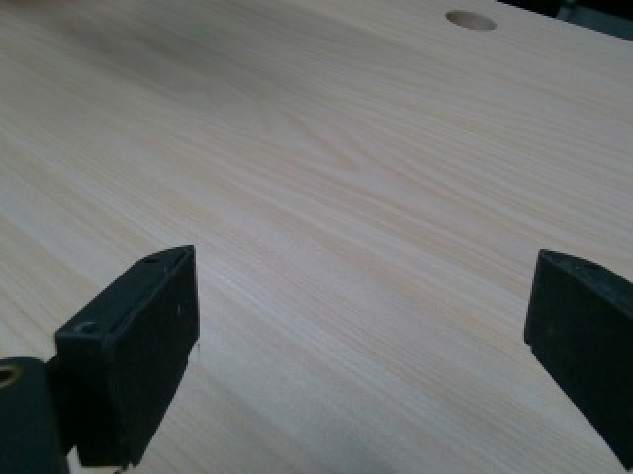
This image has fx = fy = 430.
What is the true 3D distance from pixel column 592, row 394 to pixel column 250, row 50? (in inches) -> 12.3 inches
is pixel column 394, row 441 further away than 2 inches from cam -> yes
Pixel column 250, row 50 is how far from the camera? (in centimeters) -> 32.0 centimeters
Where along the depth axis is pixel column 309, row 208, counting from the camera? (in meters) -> 0.211 meters
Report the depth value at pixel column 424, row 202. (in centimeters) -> 22.3 centimeters
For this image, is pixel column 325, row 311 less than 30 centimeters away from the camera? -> yes
